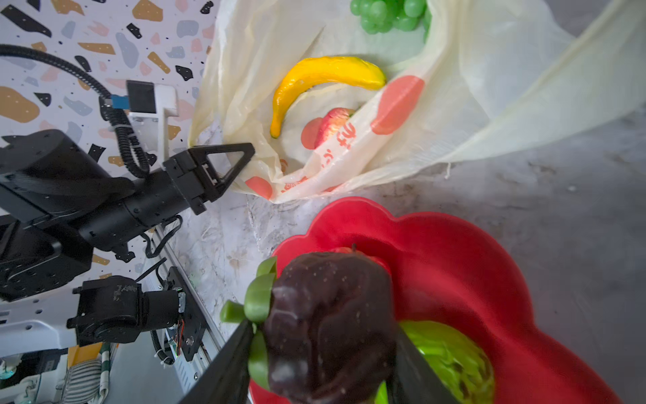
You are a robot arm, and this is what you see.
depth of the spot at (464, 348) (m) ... 0.126
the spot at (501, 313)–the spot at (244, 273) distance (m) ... 0.311
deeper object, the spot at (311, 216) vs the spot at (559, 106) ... spot at (311, 216)
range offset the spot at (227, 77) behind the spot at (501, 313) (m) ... 0.158
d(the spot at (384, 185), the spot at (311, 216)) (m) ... 0.099
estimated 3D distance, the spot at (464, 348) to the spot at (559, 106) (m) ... 0.126
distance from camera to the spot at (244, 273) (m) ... 0.347
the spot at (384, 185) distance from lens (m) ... 0.230
